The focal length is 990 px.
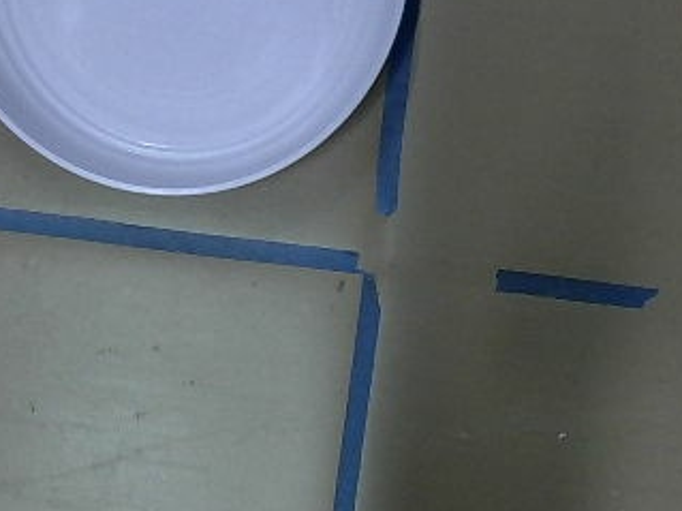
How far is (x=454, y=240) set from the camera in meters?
0.45

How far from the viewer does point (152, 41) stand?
0.45 meters

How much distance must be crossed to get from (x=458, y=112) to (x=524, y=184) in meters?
0.04

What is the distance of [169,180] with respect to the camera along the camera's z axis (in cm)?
43.7

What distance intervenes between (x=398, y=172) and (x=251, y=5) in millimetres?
97

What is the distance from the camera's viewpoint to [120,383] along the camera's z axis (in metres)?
0.46

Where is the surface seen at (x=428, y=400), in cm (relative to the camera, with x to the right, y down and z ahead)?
(4.1, 6.8, 45.8)

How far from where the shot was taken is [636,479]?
45.6cm

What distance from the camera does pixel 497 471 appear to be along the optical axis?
45.9cm

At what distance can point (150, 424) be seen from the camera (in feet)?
1.52

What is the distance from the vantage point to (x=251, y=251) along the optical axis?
1.500ft

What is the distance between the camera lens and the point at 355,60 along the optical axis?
43.4cm

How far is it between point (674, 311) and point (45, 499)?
0.31 meters

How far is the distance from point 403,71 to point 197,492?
8.55 inches

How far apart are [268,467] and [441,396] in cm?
8.8

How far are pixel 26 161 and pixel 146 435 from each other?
5.37 inches

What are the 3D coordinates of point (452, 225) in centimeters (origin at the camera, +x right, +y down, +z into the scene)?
(5.1, -1.4, 45.3)

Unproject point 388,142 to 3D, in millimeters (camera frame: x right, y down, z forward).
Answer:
(21, -51, 452)
